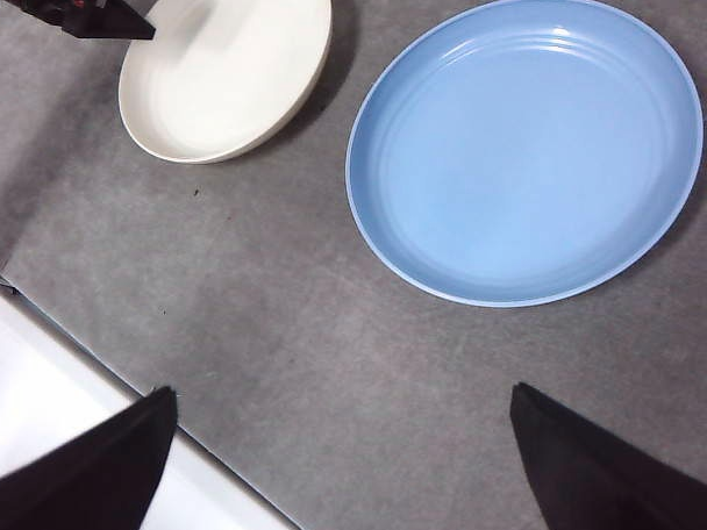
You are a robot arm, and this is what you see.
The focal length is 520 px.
In the wrist camera view, aligning the jaws with the blue plate near [525, 149] takes a move of 0.11 m right and 0.03 m up.
Seen from the wrist camera, the white plate near [227, 69] is offset from the fingertips by 0.10 m left.
For pointing at the white plate near [227, 69], the required shift in the wrist image is up.
The camera sees the blue plate near [525, 149] at a depth of 0.33 m.
